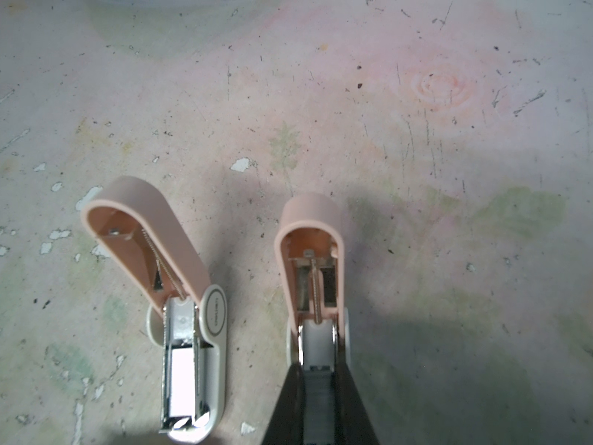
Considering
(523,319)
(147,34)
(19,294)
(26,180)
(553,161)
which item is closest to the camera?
(523,319)

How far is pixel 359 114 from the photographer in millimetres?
168

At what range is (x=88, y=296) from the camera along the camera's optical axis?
15.5 cm

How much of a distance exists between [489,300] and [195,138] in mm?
200

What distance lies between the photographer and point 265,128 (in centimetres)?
17.5

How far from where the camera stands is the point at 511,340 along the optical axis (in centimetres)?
11.3

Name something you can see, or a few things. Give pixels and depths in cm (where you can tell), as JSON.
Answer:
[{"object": "stapler", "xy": [309, 247]}, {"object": "staples", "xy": [317, 397], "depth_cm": 7.3}]

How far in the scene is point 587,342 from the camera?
107 millimetres

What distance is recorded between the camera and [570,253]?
121 millimetres

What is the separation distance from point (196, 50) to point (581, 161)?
271mm

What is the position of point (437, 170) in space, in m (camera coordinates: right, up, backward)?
(0.086, 0.029, -0.147)

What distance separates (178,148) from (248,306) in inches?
4.46

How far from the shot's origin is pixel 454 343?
0.117 m

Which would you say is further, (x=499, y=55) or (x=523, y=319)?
(x=499, y=55)

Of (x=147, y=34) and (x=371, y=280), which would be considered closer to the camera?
(x=371, y=280)

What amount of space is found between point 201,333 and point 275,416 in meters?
0.067

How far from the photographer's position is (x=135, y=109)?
0.197 metres

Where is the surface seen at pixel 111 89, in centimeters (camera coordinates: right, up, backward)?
(-14.0, 9.5, -20.8)
